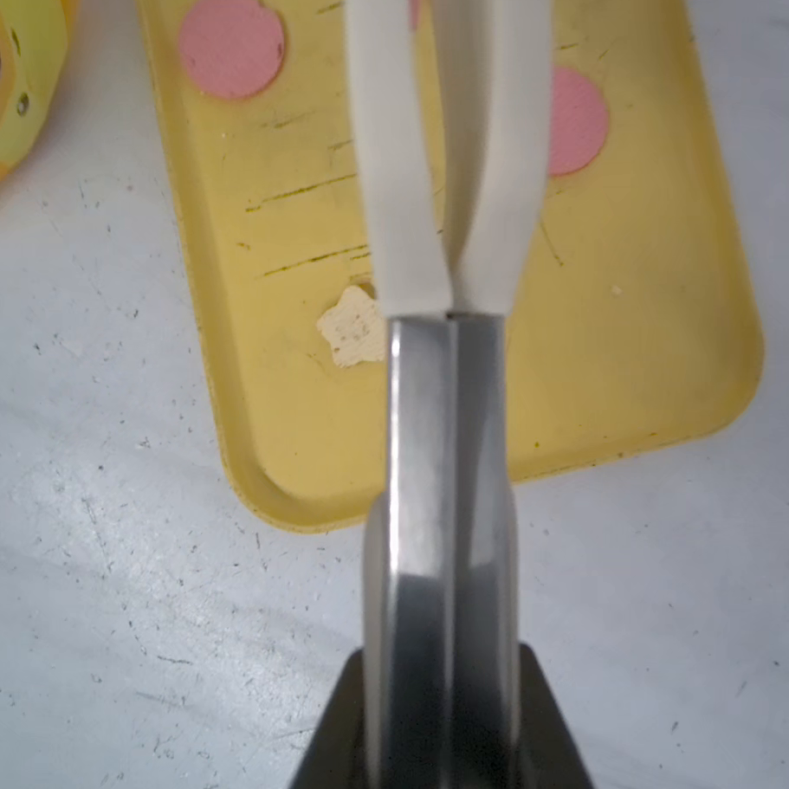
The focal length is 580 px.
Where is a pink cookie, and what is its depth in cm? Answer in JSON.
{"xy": [230, 42], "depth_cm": 23.8}
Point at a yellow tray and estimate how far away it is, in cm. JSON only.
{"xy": [634, 323], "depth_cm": 24.4}
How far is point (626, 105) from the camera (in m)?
0.249
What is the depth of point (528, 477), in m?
0.230
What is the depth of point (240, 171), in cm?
24.0
